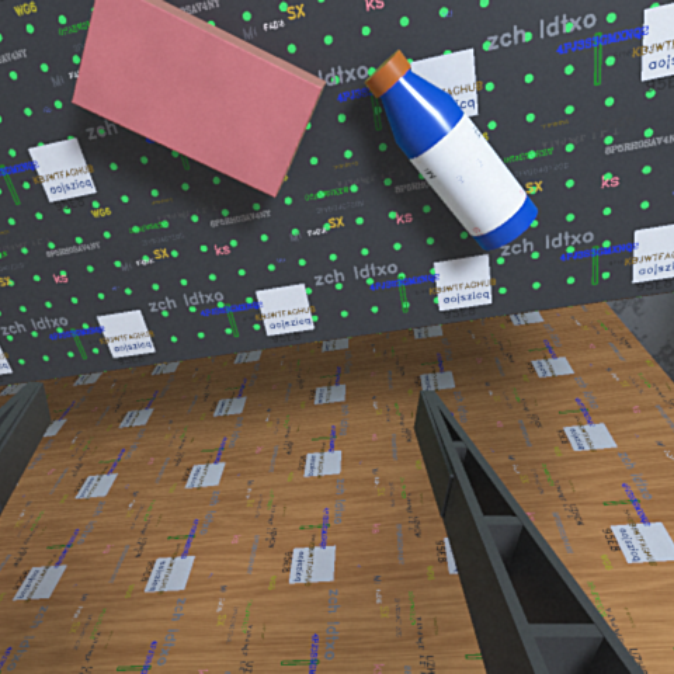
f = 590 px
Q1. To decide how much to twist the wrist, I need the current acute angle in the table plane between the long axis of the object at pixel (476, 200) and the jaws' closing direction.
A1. 45 degrees

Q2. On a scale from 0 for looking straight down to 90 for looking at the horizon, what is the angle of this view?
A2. 28 degrees

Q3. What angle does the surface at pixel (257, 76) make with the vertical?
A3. 90 degrees

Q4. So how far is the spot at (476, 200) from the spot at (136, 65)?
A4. 246 mm

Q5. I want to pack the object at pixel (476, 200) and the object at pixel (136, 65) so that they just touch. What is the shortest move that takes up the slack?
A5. 27 mm

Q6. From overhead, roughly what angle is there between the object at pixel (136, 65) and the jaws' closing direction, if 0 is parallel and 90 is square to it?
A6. 22 degrees

